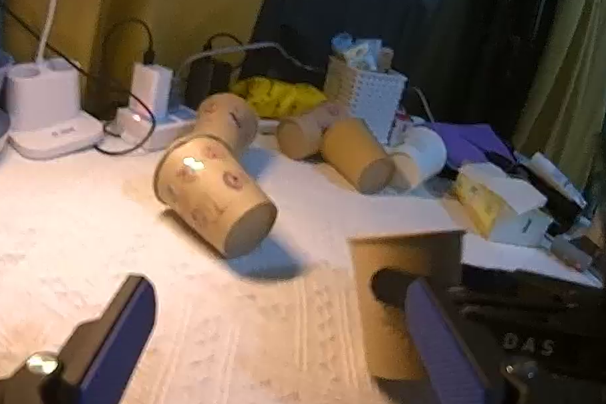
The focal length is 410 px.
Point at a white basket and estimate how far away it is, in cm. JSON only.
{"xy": [368, 94], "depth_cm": 59.2}
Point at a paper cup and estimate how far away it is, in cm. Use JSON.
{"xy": [201, 178], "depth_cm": 29.9}
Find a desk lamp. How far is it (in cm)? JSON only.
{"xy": [49, 124], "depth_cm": 39.4}
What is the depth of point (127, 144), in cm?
43.6
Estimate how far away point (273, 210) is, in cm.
30.9
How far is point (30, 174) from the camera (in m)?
0.328
